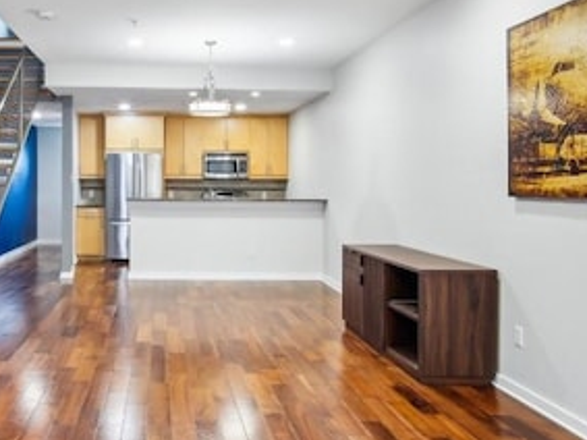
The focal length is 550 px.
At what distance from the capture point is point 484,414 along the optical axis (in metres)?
3.32

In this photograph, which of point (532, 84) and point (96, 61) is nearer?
point (532, 84)

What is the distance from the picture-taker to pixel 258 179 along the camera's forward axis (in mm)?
9025

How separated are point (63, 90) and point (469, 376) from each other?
5.01 metres

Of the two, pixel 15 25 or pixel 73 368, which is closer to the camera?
pixel 73 368

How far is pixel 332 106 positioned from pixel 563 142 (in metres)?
3.95

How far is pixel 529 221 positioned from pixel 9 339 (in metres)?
3.58

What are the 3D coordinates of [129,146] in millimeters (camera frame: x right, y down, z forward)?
(-2644, -1180, 8510)

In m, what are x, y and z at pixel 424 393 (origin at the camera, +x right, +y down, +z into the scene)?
(0.69, 1.00, 3.56)

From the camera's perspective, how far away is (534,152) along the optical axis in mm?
3409

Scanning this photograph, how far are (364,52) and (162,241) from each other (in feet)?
10.9

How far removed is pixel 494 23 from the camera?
3784mm

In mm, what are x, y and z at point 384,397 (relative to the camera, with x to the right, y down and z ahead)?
(458, 1000, 3432)

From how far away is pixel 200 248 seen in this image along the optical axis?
23.6 ft

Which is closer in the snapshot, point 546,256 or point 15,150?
point 546,256

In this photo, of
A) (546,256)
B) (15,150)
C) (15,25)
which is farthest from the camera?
(15,150)

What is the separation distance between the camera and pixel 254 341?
4398 mm

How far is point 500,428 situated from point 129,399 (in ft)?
6.16

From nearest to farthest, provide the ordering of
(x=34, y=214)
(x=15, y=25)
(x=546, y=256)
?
(x=546, y=256) < (x=15, y=25) < (x=34, y=214)

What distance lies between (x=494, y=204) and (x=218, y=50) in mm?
3144

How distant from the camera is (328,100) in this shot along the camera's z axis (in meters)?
7.10

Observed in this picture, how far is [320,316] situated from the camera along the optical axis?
5.41 m

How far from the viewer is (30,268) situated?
748 centimetres
